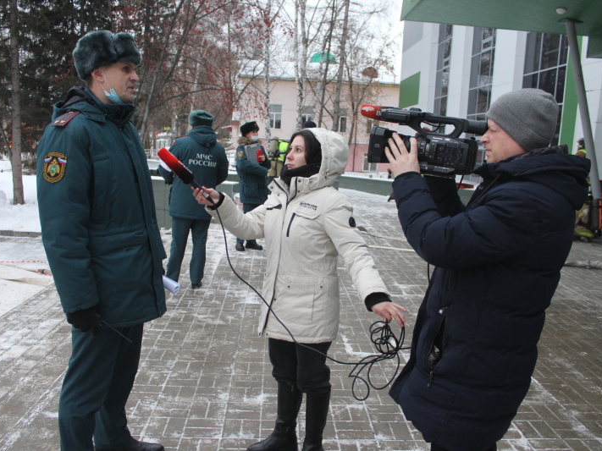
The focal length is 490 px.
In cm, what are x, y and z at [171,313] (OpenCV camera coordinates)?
(-133, 90, 497)

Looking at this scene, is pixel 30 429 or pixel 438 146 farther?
pixel 30 429

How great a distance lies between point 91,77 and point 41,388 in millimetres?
2266

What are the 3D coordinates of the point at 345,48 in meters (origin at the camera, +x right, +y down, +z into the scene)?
(2.08, -8.36, 22.96)

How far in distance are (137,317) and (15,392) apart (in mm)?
1645

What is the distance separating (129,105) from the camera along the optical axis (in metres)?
2.39

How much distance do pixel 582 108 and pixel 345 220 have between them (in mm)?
9916

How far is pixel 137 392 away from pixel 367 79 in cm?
3487

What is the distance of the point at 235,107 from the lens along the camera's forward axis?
15858mm

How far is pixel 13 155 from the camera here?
11.4m

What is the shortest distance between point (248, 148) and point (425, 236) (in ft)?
19.9

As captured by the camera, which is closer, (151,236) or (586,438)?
(151,236)

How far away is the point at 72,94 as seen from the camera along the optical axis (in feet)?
7.81

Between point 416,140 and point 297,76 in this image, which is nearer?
point 416,140

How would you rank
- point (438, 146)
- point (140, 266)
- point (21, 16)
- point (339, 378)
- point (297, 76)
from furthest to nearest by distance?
1. point (297, 76)
2. point (21, 16)
3. point (339, 378)
4. point (140, 266)
5. point (438, 146)

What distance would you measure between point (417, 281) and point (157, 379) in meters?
3.97

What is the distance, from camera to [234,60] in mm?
21409

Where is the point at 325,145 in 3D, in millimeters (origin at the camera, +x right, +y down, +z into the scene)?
(133, -433, 2641)

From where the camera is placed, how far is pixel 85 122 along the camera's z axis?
2.23m

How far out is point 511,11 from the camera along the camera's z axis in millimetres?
9831

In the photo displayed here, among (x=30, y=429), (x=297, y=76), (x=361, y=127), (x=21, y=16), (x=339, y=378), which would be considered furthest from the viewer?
(x=361, y=127)

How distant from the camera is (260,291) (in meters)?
5.95

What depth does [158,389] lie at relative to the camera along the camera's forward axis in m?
3.46
